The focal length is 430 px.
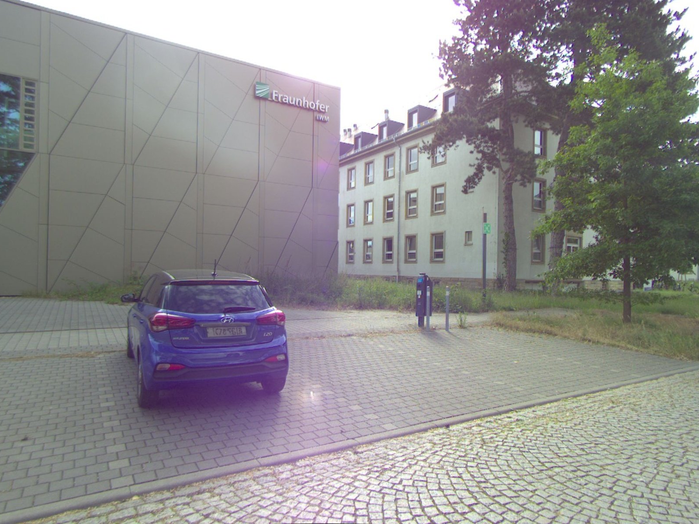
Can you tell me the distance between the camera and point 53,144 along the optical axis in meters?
15.0

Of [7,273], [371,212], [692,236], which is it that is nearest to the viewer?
[692,236]

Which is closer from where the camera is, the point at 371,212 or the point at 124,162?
the point at 124,162

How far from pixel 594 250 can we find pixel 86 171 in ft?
55.2

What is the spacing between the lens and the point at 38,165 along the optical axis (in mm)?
14654

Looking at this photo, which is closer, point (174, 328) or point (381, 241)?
point (174, 328)

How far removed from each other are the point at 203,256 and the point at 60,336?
10.0 metres

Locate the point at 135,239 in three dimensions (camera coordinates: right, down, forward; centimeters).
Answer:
(-839, -86, 1641)

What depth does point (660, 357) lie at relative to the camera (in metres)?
8.57

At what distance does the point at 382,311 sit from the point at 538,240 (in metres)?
20.9

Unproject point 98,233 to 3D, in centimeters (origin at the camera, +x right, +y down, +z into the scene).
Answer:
(-944, -102, 1569)

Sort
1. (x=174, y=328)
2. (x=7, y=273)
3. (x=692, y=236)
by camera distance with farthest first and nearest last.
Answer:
(x=7, y=273) → (x=692, y=236) → (x=174, y=328)

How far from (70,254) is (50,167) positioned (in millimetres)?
3075

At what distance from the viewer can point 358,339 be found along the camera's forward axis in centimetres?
910

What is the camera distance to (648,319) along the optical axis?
12.2 metres

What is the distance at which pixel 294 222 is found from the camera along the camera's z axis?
2015cm

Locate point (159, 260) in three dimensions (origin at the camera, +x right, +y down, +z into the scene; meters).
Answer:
(-7.64, -0.04, 16.87)

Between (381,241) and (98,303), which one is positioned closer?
(98,303)

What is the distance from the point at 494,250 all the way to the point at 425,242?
6295 mm

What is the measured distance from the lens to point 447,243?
3128cm

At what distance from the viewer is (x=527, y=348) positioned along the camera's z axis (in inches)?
348

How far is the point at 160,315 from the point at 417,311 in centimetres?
795

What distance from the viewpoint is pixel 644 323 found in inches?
450
